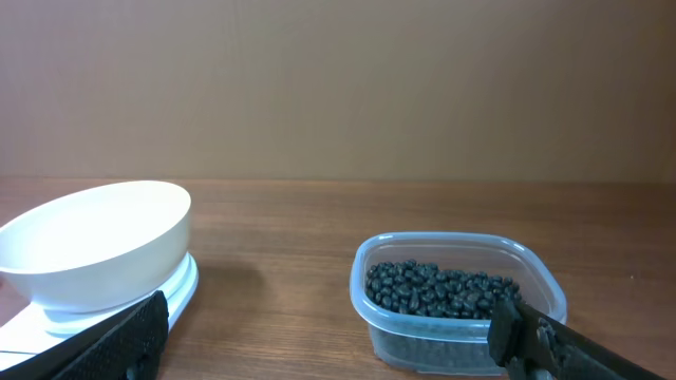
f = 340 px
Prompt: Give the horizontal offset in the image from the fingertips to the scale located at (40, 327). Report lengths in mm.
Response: 271 millimetres to the left

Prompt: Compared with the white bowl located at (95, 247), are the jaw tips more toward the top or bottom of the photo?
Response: bottom

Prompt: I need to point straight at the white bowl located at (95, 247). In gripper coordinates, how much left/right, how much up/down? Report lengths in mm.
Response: 264 millimetres to the left / 142 millimetres down

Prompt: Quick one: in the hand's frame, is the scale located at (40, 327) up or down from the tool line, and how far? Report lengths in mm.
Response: 174 millimetres down

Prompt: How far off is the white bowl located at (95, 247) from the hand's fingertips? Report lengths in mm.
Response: 383 millimetres

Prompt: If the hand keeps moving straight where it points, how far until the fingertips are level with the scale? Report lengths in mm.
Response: 157 millimetres

